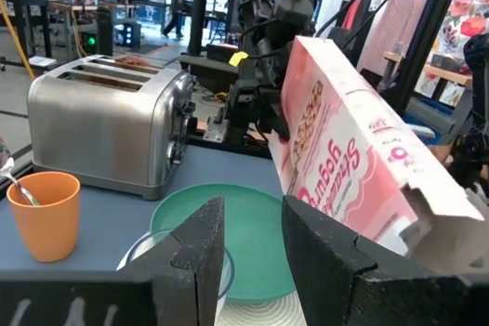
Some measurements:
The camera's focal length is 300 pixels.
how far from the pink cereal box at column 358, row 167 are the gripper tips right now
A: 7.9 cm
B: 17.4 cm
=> B
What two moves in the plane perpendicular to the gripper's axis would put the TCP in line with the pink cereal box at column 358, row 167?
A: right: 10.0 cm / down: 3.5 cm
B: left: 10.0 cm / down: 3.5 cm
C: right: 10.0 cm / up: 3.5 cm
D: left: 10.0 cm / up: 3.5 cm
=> A
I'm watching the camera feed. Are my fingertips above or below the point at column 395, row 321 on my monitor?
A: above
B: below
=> A
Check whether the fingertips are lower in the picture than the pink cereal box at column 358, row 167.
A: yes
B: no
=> A
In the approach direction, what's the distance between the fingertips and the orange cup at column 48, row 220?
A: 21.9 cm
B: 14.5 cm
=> A
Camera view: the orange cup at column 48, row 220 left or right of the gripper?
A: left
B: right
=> A
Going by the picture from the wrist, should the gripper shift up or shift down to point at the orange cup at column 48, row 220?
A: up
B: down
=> B
